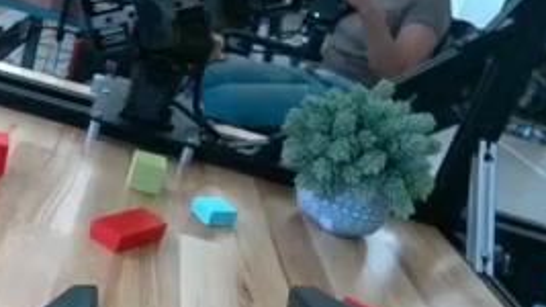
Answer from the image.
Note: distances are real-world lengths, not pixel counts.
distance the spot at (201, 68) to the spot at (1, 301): 39.0 cm.
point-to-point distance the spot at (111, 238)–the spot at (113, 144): 24.0 cm.
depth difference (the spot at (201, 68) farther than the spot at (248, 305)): 22.8 cm.
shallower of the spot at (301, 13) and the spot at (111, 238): The spot at (111, 238).
